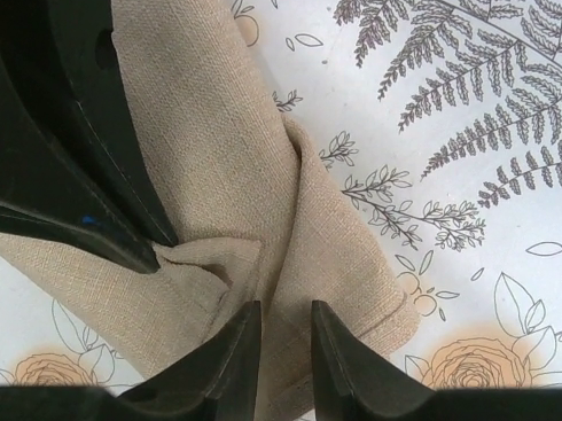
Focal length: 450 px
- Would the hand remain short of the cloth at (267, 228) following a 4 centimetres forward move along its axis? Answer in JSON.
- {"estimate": false}
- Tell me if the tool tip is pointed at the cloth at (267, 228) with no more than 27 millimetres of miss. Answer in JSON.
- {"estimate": true}
